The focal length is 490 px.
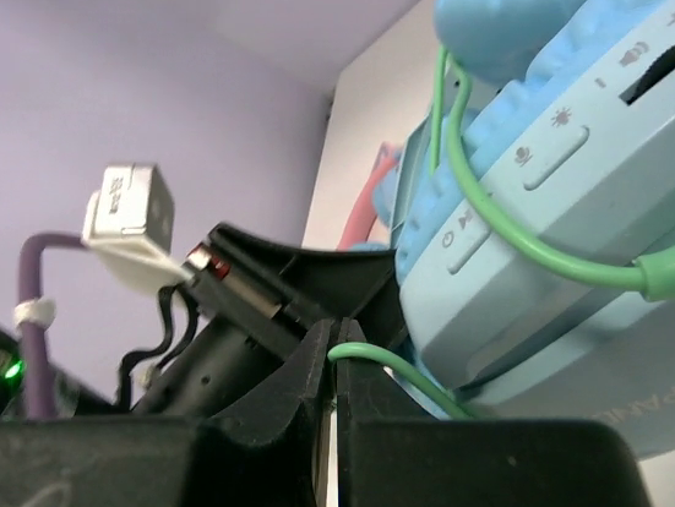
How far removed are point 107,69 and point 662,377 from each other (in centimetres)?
78.1

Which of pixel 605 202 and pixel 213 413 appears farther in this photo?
pixel 213 413

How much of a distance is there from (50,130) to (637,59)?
725 millimetres

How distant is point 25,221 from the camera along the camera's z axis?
0.617 m

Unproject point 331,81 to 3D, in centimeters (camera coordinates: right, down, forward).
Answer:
(-1.0, -29.7, 84.7)

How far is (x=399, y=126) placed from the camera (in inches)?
23.22

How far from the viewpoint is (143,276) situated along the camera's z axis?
0.225m

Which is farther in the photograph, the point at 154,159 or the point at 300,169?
the point at 300,169

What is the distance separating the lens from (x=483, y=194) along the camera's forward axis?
0.341 feet

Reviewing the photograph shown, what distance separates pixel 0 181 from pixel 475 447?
72.8cm

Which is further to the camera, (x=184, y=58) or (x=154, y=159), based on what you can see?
(x=184, y=58)

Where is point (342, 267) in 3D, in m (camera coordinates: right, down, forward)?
(0.003, 0.007, 0.234)

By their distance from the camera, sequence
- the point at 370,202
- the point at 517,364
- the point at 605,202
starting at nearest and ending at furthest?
the point at 605,202
the point at 517,364
the point at 370,202

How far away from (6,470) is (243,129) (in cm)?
80.7

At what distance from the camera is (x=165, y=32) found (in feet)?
2.507

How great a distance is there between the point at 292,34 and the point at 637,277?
777 mm

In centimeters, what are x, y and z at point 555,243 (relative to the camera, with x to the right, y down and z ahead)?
(4.2, -0.2, 9.3)

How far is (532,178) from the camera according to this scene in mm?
98

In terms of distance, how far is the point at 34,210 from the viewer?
2.050 feet

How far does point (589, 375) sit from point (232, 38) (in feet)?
2.697

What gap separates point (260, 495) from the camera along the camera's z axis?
4.8 cm

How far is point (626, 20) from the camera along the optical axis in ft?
0.307

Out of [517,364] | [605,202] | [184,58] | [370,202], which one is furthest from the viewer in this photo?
[184,58]
